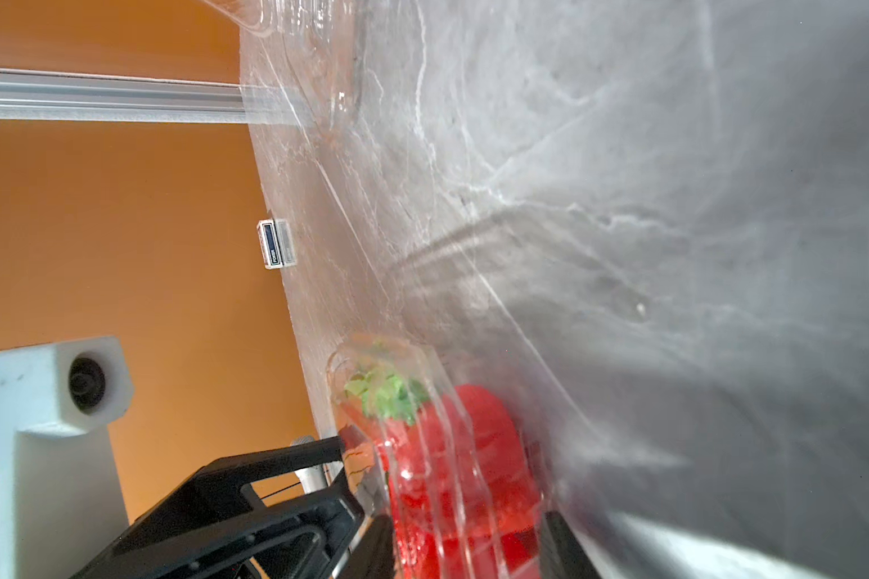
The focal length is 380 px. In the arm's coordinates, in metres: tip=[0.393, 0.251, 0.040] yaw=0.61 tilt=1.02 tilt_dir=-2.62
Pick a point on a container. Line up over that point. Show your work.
Container: at (453, 491)
Where the gripper would land: (551, 488)
Gap right in the image ≈ -0.012 m
Gap up in the image ≈ 0.001 m
Image right, in the arm's axes = (cos(yaw), sin(yaw)) = (cos(0.61), sin(0.61)) = (0.820, 0.573)
Image up, in the arm's axes = (-sin(yaw), cos(yaw)) = (-0.573, 0.820)
Move = gap right · image right + gap up · image up = -0.012 · (0.820, 0.573) + 0.001 · (-0.573, 0.820) = (-0.010, -0.006) m
Target = tip + move = (0.393, 0.251) + (-0.010, -0.006) = (0.383, 0.245) m
Distance to move = √((-0.010)² + (-0.006)²) = 0.012 m
Already lined up (within 0.02 m)? 0.012 < 0.02, so yes
